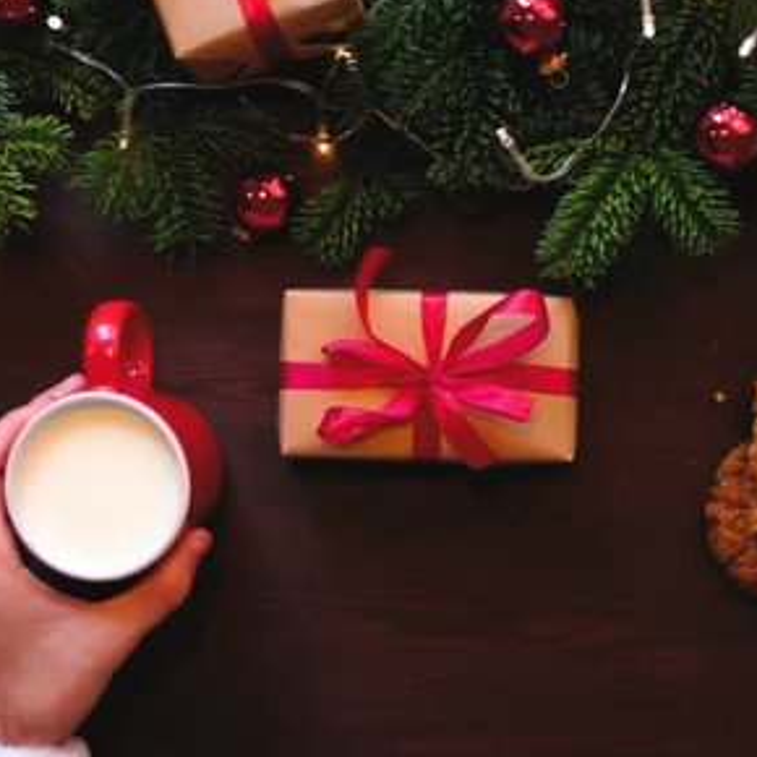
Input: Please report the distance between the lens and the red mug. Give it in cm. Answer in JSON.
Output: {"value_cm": 87.2}
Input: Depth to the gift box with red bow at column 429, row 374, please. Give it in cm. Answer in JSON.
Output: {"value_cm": 88.2}
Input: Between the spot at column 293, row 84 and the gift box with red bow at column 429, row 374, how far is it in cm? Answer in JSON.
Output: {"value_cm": 15.3}
